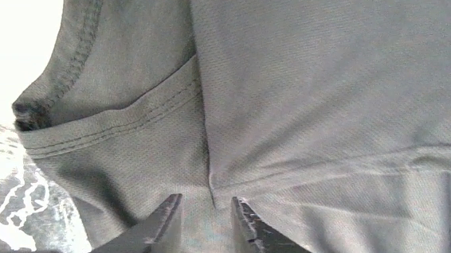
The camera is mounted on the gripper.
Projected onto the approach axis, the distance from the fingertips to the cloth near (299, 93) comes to 2.4 centimeters.
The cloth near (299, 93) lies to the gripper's right.
